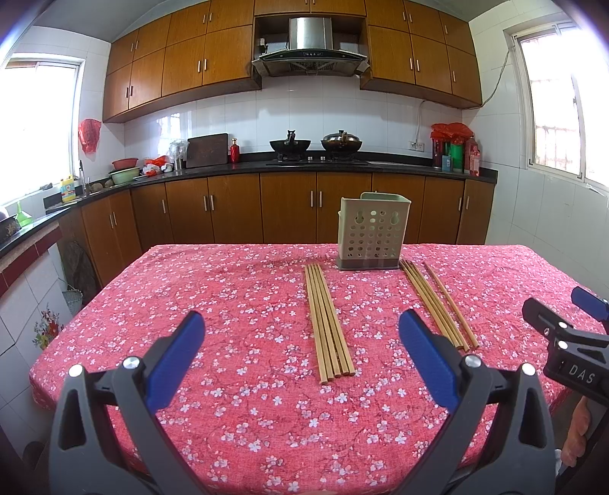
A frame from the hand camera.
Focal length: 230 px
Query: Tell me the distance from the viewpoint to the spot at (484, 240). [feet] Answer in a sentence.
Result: It's about 5.4 feet away.
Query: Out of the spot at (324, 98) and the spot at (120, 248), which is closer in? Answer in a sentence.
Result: That's the spot at (120, 248).
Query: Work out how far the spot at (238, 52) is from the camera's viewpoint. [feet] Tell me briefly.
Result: 4.2 feet or so.
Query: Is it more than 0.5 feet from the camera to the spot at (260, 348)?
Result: Yep
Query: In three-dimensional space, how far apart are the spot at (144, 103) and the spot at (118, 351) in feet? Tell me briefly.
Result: 7.1 feet or so.
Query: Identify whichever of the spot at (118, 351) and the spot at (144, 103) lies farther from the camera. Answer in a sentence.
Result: The spot at (144, 103) sits farther back.
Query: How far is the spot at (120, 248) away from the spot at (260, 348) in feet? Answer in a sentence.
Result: I'd say 5.9 feet.
